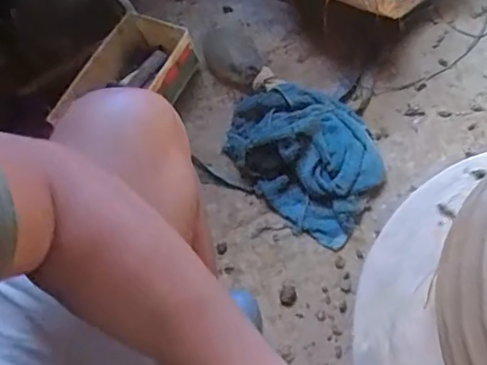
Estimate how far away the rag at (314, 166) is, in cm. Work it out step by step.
Edges: (235, 106), (374, 193)
Physical size ≈ 26.1 cm
Size in the image = √((374 − 235)² + (193 − 106)²) = 164 px
Focal length ≈ 550 px
Distance = focal length × physical size / size in the image = 550 × 26.1 / 164 = 87.5 cm
